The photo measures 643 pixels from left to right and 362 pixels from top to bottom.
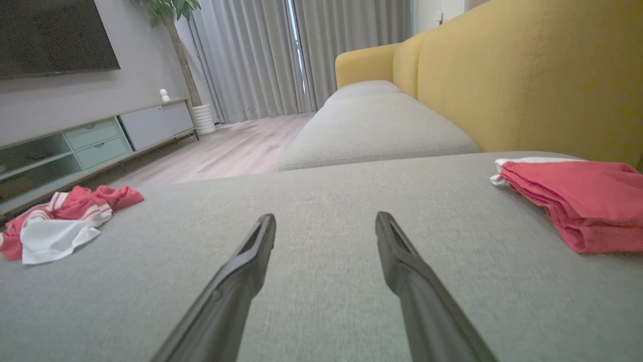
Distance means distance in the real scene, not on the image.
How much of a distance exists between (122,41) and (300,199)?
130.02 inches

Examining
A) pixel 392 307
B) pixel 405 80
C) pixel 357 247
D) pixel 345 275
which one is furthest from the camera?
pixel 405 80

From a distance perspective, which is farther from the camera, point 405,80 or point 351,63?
point 351,63

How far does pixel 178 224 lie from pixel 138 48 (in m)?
3.349

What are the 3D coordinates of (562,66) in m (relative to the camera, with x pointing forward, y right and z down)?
(0.454, 0.466, -0.259)

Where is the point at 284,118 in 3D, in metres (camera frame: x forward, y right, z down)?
(3.444, -0.528, -1.140)

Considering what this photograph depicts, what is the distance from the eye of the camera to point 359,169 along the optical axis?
0.441 meters

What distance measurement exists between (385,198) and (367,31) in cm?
362.3

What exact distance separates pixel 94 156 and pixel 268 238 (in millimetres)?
2474

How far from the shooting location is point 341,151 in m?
0.666

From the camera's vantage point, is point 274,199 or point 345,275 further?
point 274,199

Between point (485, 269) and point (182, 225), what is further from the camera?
point (182, 225)

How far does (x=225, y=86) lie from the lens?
3.723m

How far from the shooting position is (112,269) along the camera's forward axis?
0.287 meters

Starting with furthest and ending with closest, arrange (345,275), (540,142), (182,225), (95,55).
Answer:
(95,55) > (540,142) > (182,225) > (345,275)

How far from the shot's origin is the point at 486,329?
0.564 ft

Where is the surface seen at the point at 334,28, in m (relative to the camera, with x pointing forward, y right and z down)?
(3.196, 0.168, -2.246)

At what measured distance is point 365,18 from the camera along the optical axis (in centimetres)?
310.3

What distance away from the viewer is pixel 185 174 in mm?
1893

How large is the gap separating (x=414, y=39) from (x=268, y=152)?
1328 millimetres

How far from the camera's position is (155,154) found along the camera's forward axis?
2.695m

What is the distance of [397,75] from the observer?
2.206 metres

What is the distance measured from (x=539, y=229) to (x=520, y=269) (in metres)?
0.068
